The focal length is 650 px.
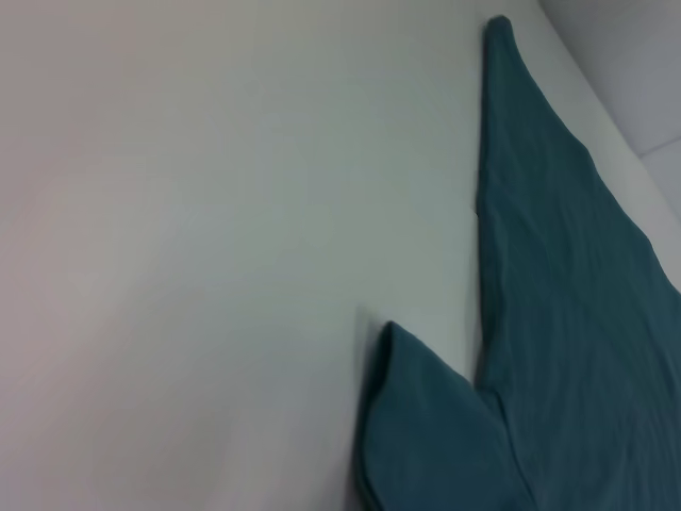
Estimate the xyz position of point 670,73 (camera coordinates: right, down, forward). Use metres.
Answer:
(0.444, -0.245, 0.861)

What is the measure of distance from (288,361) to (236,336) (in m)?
0.02

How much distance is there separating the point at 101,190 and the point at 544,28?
74.4cm

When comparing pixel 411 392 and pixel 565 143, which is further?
pixel 565 143

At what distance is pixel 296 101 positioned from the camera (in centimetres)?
27.9

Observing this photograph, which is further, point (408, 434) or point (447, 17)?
point (447, 17)

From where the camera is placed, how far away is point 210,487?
0.547ft

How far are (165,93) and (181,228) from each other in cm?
5.1

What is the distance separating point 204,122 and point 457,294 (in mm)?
159

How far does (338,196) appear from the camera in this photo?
0.27m

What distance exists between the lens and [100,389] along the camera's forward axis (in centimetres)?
15.6

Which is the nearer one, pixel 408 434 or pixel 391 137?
pixel 408 434

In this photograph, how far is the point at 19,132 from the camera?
0.17m

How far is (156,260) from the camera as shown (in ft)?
0.60

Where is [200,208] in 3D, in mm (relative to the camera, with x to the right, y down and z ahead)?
(-42, -16, 206)

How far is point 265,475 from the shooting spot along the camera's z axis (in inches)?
7.19

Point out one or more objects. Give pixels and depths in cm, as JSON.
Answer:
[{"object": "shirt", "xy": [575, 320], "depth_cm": 44.0}]

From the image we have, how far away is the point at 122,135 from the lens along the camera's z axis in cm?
19.3
